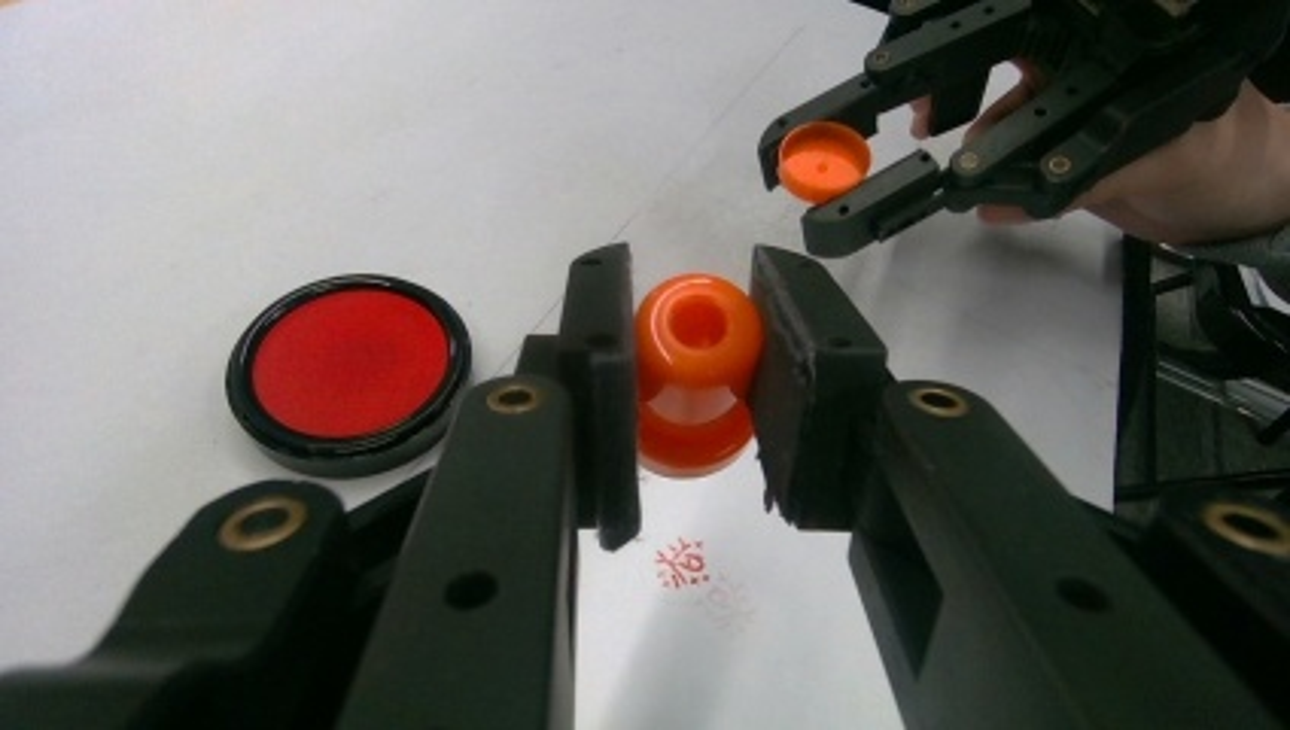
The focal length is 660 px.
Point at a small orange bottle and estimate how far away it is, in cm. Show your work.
Pixel: (695, 314)
Edge pixels: (699, 275), (699, 476)
Size in pixels = 476 - 275 = 201 px
True size ≈ 3.2 cm
Depth = focal length * true size / size in pixels = 660 * 3.2 / 201 = 10.5 cm
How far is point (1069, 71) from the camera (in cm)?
19.6
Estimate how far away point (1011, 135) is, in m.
0.181
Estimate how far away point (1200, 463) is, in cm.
119.6
